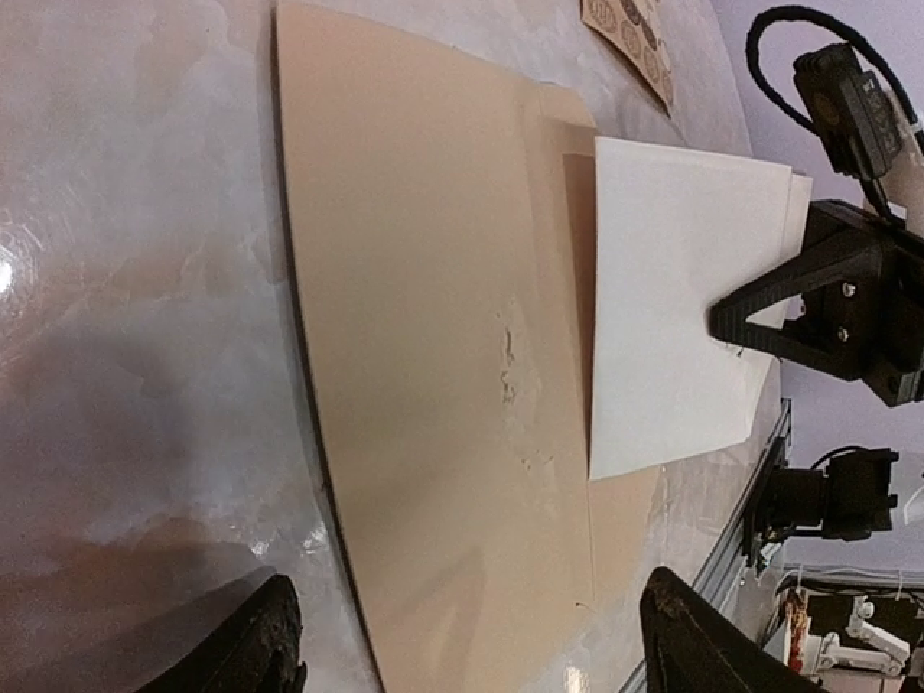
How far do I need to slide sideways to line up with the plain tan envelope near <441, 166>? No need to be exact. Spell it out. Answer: left seven millimetres
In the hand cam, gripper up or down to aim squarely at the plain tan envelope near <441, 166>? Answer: up
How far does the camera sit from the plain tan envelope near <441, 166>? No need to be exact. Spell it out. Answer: one hundred thirty-nine millimetres
